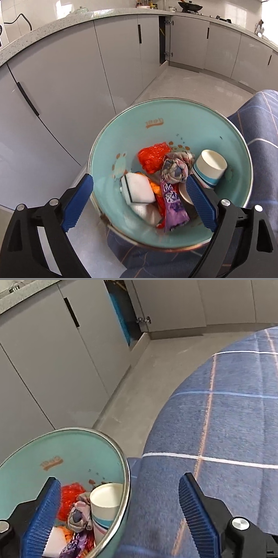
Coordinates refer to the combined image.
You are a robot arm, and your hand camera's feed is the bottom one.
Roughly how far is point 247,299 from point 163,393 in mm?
917

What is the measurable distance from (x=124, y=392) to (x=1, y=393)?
84.6cm

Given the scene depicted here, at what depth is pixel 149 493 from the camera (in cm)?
19.5

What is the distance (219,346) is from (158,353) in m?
0.44

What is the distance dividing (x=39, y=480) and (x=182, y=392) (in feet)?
0.85

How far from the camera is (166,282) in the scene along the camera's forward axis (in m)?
1.47

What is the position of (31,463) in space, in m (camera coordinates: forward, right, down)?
(0.339, -0.165, 0.070)

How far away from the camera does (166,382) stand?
4.580 ft

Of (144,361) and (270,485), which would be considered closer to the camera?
(270,485)

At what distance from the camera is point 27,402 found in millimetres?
766

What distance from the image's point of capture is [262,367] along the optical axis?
27.8 centimetres

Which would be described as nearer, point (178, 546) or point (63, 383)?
point (178, 546)

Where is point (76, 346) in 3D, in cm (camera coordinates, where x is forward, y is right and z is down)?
(99.8, -27.0, -32.5)

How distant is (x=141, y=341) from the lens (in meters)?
1.72

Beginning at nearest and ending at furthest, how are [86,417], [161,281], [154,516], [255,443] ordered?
1. [154,516]
2. [255,443]
3. [86,417]
4. [161,281]

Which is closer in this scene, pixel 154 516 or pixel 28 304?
pixel 154 516

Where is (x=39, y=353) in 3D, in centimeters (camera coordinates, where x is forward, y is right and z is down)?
(80.0, -36.3, -24.1)

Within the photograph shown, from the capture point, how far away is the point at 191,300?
1514mm

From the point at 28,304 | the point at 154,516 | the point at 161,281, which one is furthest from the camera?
the point at 161,281

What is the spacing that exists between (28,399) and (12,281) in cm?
101.3

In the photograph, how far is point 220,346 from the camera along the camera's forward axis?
1538 millimetres

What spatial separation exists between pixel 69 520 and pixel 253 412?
10.64 inches

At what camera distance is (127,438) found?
1.15 meters
